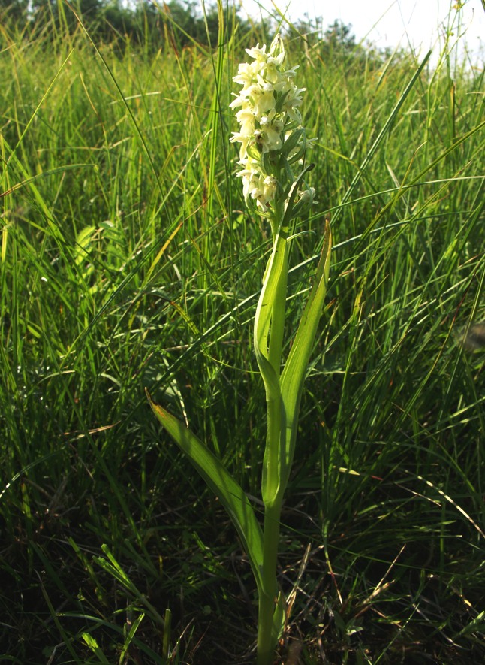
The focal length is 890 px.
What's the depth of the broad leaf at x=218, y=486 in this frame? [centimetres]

About 45.1 centimetres.

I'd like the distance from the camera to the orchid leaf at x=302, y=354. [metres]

Depth: 0.439 metres.

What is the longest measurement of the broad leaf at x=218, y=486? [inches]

About 4.6 inches, I think.

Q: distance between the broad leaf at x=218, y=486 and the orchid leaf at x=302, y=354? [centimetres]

About 8.1 centimetres.

